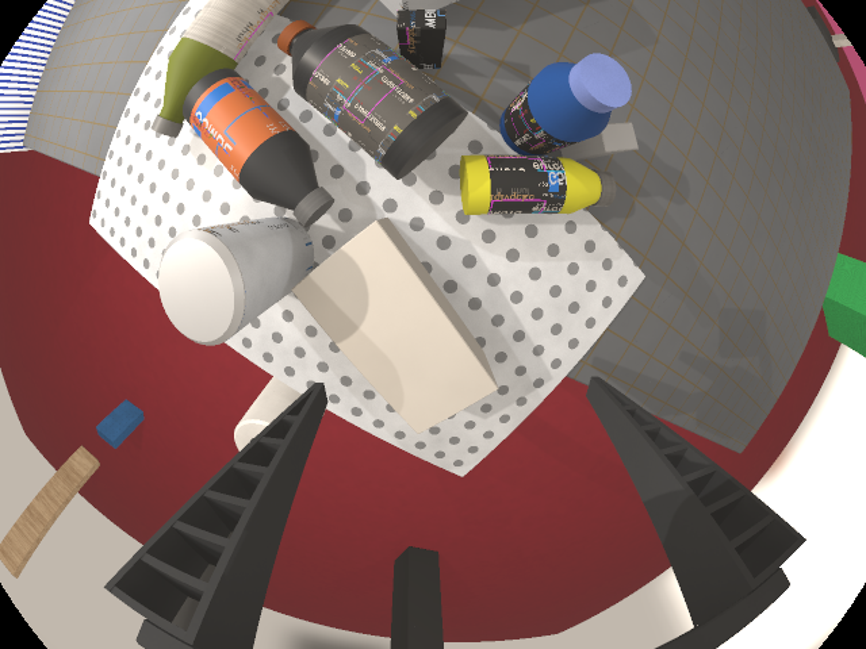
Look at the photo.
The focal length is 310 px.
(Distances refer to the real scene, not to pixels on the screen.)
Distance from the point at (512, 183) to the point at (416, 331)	12.0 centimeters
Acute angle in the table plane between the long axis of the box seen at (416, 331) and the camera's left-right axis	55 degrees
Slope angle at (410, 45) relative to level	90 degrees
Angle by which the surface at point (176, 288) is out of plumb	90 degrees
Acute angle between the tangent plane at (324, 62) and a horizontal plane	15 degrees
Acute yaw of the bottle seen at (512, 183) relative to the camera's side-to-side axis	4 degrees
